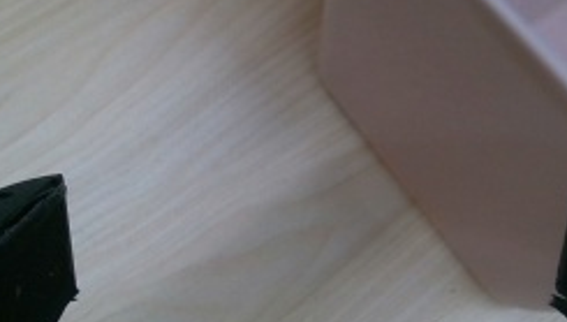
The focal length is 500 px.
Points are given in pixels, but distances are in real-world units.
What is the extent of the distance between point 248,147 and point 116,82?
0.07 m

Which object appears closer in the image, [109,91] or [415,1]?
[415,1]

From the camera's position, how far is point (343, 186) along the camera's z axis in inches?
8.86

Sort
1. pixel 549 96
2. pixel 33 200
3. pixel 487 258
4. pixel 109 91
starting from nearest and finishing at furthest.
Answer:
pixel 33 200
pixel 549 96
pixel 487 258
pixel 109 91

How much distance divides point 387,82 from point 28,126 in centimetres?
16.4

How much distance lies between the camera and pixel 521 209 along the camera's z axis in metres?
0.15

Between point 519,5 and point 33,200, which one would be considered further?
point 519,5

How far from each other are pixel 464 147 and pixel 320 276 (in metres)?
0.09

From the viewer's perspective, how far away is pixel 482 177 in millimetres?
163

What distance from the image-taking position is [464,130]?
0.16 meters

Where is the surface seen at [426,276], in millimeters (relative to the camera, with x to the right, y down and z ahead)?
(61, 49, 214)

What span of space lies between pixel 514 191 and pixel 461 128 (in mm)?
24

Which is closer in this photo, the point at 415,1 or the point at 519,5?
the point at 415,1

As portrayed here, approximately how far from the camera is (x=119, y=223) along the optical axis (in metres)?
0.22

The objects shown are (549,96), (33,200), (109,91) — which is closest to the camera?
(33,200)

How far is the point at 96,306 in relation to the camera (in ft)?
0.68

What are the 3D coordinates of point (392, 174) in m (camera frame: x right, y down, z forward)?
(0.049, 0.006, 0.227)

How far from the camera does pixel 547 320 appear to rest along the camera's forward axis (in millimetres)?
210

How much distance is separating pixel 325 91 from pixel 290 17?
43mm

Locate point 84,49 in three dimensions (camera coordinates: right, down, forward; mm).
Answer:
(-97, -54, 242)

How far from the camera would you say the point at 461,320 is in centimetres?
21.0

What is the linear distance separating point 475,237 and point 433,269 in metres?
0.03

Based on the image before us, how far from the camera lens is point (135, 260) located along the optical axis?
0.21 meters
